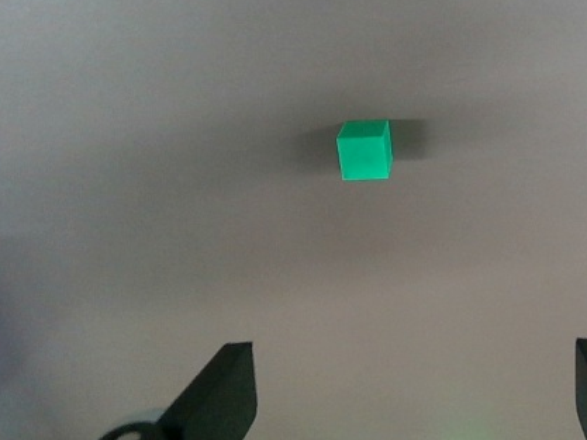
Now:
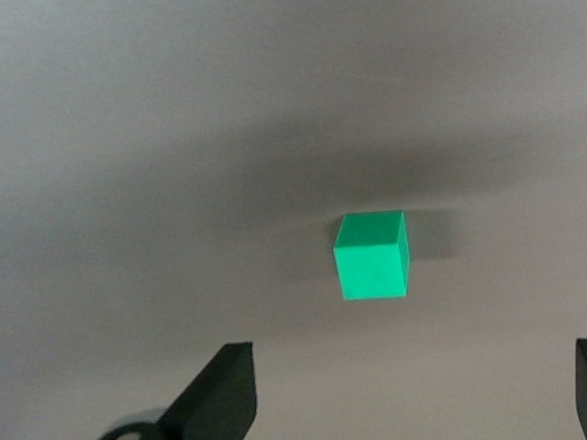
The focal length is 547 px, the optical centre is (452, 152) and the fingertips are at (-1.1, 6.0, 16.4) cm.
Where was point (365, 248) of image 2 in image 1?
[359, 139]
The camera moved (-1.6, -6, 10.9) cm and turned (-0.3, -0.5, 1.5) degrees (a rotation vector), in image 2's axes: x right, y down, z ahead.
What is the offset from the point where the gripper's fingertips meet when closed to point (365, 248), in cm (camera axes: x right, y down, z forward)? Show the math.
Match in image 1: (359, 139)
Lens distortion: small
Without the rotation = (359, 139) rotated by (0.3, 0.5, -1.5) degrees = (364, 139)
Shift in y = 139 - 248 = -109 px
Pixels from centre = 139 - 152 = -13 px
Depth = (focal length * move down - pixels from centre * move ahead) / shift = (547 * (-6) - (-13) * 10.9) / (-109) = (-3282 - (-141.7)) / (-109) = -3140.3 / (-109) = 28.8 cm
Right of the camera = (x - centre x) * depth / focal length = (365 - 452) * 28.8 / 547 = -4.6 cm
Down from the camera = (y - centre y) * depth / focal length = (248 - 152) * 28.8 / 547 = 5.1 cm
Offset = (right, down, depth) - fingertips = (-4.6, 5.1, 28.8) - (-1.1, 6.0, 16.4) = (-3.5, -0.9, 12.4) cm
Between the fingers? no
